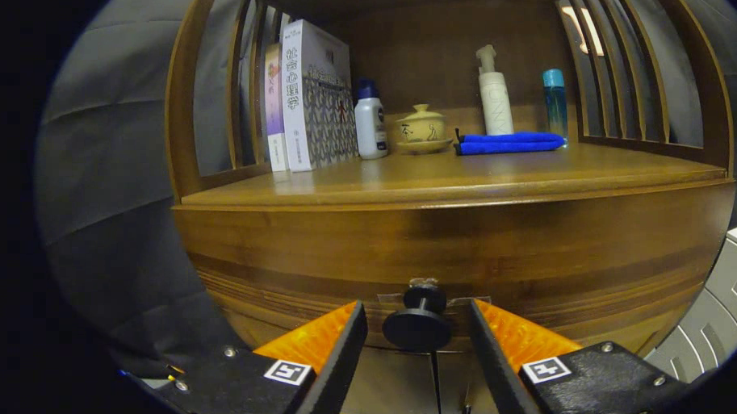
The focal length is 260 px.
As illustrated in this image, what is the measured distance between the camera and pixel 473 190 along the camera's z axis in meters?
0.136

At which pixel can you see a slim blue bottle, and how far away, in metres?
(554, 100), 0.286 metres

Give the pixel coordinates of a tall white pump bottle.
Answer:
(495, 94)

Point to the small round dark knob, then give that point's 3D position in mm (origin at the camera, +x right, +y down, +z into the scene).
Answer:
(418,324), at (22, 67, 118)

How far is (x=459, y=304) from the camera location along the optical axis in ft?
0.488

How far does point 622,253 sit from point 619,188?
0.161 feet

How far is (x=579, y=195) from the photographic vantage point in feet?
0.364

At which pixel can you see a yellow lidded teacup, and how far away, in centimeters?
(421, 128), 33.8 centimeters

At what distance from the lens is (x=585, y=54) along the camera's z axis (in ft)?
0.830

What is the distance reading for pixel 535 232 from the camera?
0.405ft

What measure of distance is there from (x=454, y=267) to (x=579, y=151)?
0.815ft

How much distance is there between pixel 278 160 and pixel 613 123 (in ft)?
1.628

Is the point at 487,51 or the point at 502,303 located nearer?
the point at 502,303

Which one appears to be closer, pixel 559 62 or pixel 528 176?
pixel 528 176

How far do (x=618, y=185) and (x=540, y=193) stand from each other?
57mm

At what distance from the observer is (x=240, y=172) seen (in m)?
0.323

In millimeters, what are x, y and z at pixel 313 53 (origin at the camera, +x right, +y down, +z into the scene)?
(-86, -236, 300)

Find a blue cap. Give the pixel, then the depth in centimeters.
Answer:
(367, 89), 34.4 centimeters

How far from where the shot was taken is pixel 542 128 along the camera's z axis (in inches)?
14.96

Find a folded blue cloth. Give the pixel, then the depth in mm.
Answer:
(511, 143), 270 mm

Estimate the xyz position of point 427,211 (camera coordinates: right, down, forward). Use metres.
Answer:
(0.032, 0.003, 0.140)

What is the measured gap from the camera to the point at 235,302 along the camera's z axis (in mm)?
231

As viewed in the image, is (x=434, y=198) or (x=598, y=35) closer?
(x=434, y=198)
